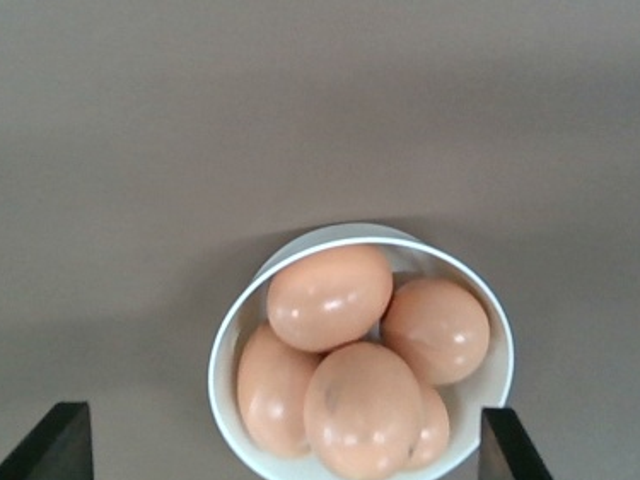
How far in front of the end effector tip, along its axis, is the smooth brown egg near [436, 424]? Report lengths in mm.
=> 92 millimeters.
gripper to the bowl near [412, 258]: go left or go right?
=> Right.
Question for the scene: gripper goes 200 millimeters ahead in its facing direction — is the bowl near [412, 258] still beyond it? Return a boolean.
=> False
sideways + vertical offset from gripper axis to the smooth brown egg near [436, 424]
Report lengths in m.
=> 0.05 meters right and 0.05 meters down.
